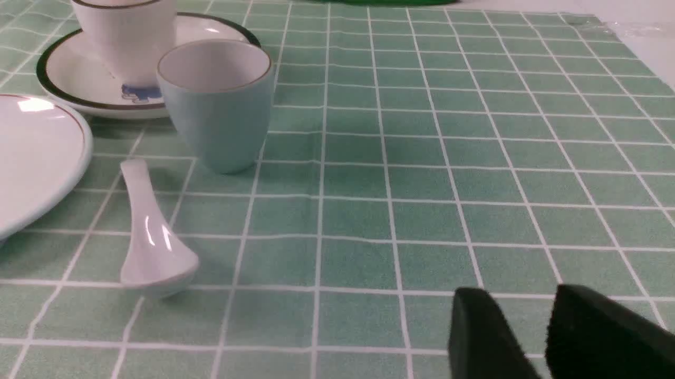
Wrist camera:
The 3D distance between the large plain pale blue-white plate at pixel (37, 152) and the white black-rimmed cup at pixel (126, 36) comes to 110 millimetres.
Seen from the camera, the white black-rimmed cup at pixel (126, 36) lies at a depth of 372 millimetres.
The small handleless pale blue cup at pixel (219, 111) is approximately 67 millimetres in width.
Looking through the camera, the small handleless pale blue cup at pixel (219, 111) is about 299 millimetres away.
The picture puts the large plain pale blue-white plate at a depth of 342 millimetres.
